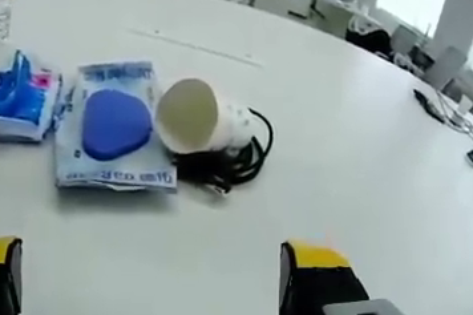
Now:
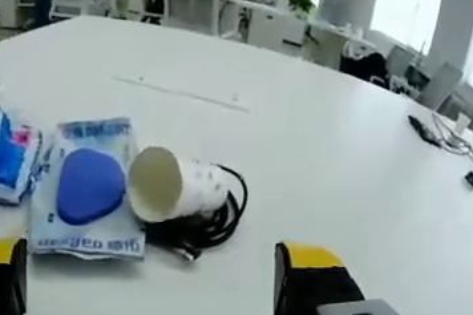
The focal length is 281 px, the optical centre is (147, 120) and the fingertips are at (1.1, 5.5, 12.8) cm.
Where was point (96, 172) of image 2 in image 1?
[120, 111]
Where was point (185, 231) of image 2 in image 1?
[215, 166]
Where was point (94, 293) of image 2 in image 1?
[126, 227]
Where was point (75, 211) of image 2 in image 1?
[101, 147]
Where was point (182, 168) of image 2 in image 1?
[217, 98]
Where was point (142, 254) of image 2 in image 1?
[175, 186]
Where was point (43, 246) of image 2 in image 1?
[71, 179]
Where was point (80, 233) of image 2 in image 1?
[109, 167]
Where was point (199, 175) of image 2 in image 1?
[230, 108]
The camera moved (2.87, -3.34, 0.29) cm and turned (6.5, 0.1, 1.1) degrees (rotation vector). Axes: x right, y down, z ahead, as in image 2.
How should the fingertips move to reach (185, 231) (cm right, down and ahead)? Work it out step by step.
Match in image 1: (215, 166)
Lens distortion: too large to triangulate
Estimated depth ≈ 24.9 cm
Right of the camera ≈ 3.6 cm
Down from the camera ≈ 10.5 cm
From the fingertips = (right, down, depth) - fingertips = (3.6, 10.5, 24.9) - (1.1, 5.5, 12.8) = (2.5, 5.0, 12.1) cm
Between the fingers? no
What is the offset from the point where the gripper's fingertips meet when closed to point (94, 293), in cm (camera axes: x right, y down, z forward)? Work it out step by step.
Match in image 1: (126, 227)
Lens distortion: too large to triangulate
Estimated depth ≈ 20.0 cm
Right of the camera ≈ -4.4 cm
Down from the camera ≈ 14.5 cm
From the fingertips = (right, down, depth) - fingertips = (-4.4, 14.5, 20.0) - (1.1, 5.5, 12.8) = (-5.5, 9.0, 7.2) cm
Between the fingers? no
